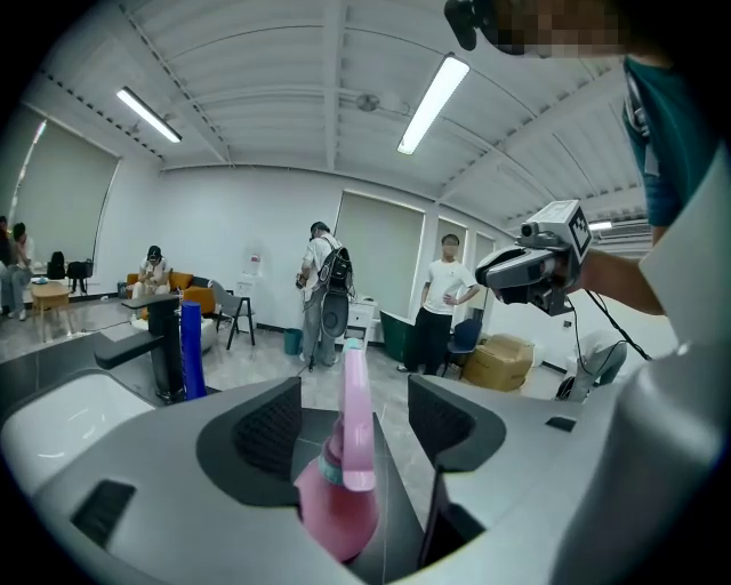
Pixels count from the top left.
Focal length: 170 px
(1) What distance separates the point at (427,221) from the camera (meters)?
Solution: 3.10m
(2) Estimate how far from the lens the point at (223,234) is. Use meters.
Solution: 2.48m
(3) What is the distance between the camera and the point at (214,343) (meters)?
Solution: 1.77m
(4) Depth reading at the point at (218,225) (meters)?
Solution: 2.45m
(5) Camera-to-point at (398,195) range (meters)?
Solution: 2.96m
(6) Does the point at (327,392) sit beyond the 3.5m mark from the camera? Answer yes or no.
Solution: No
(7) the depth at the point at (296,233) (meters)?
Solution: 2.72m
